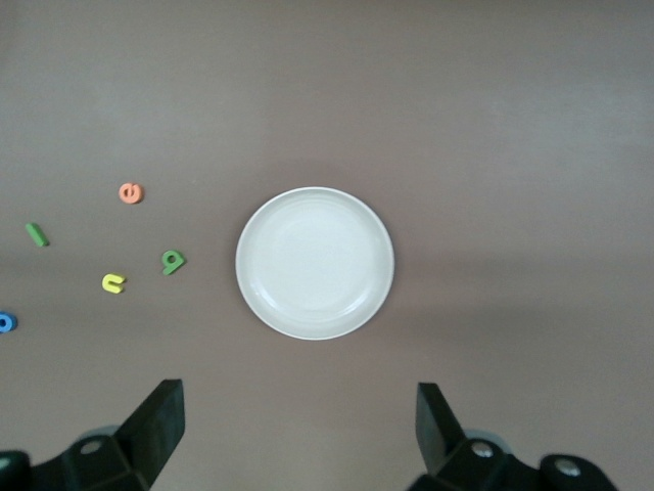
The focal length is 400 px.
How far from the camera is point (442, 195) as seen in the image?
510 millimetres

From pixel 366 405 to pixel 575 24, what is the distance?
1.840ft

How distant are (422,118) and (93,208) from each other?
435 mm

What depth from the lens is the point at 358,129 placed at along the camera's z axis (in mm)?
494

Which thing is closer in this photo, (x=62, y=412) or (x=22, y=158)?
(x=22, y=158)

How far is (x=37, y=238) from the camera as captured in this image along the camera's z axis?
1.659 feet

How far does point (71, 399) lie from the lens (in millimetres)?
554

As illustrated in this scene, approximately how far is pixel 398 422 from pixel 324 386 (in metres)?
0.121

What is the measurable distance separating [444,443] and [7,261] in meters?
0.613

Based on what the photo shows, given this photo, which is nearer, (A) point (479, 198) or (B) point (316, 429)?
(A) point (479, 198)

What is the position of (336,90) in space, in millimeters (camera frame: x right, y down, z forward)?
(9, -192, 485)

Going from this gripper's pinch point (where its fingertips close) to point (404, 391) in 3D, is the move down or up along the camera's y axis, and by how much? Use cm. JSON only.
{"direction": "down", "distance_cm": 14.4}

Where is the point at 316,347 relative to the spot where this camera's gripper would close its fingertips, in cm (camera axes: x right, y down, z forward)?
(-0.8, 7.8, 38.1)

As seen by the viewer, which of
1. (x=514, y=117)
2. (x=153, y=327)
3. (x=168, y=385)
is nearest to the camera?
(x=168, y=385)

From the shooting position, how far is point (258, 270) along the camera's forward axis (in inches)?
20.27

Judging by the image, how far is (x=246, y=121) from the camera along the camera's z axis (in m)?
0.490

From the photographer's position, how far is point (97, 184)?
1.644 feet

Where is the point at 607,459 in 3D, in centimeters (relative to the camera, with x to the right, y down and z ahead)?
(41.1, 31.5, 58.0)

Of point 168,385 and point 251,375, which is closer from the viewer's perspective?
point 168,385

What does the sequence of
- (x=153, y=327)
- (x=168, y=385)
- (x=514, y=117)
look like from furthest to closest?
(x=153, y=327)
(x=514, y=117)
(x=168, y=385)

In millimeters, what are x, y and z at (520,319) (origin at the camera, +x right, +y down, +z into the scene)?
(263, 100, 541)

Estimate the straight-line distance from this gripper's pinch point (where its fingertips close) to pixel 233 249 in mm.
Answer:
378

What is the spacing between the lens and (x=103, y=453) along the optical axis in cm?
10.3

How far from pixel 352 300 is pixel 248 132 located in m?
0.253

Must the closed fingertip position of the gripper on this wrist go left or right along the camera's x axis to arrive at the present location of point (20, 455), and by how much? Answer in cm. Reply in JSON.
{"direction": "left", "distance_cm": 8.1}

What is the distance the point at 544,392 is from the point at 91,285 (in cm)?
64.6

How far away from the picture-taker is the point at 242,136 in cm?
49.3
